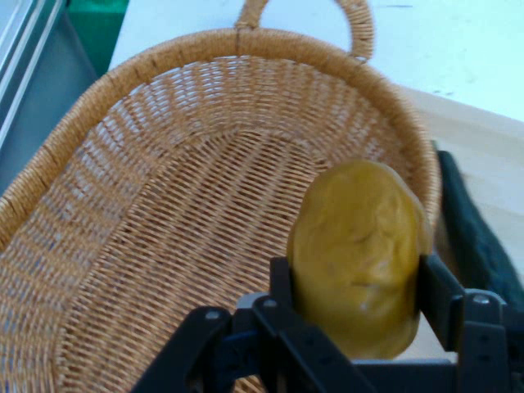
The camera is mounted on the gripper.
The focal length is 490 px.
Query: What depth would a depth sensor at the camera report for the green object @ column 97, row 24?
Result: Roughly 739 millimetres.
